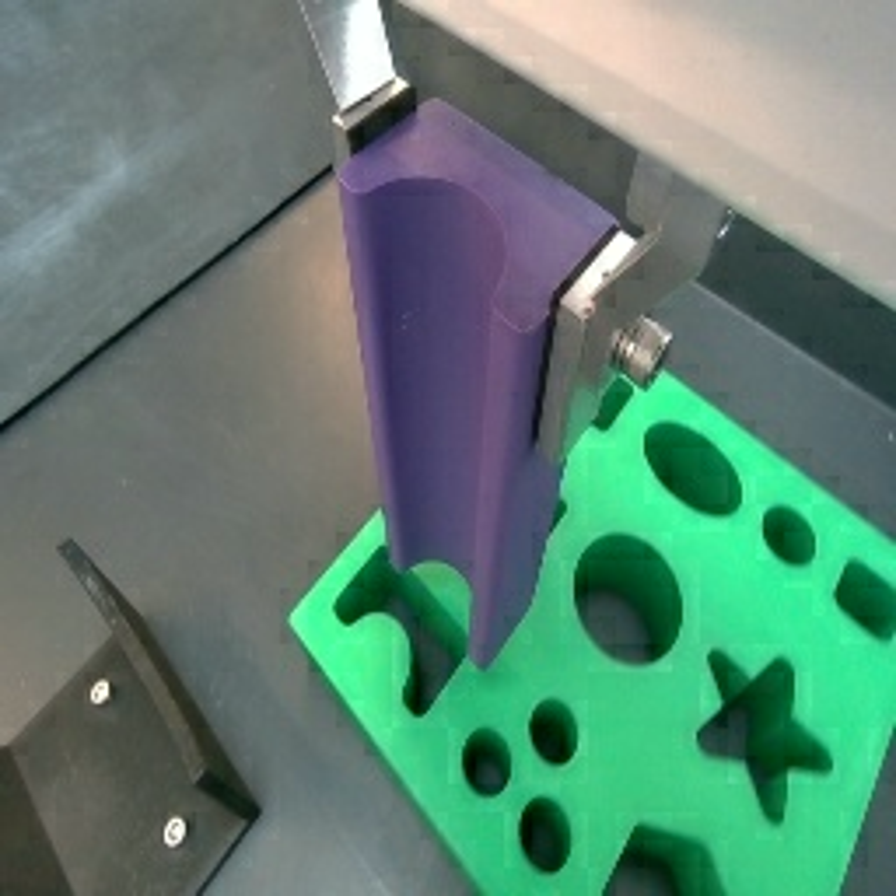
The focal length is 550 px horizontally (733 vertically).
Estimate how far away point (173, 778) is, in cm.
27.9
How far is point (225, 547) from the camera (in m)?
0.34
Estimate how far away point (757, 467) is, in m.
0.30
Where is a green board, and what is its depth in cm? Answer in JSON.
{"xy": [698, 684], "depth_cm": 25.0}
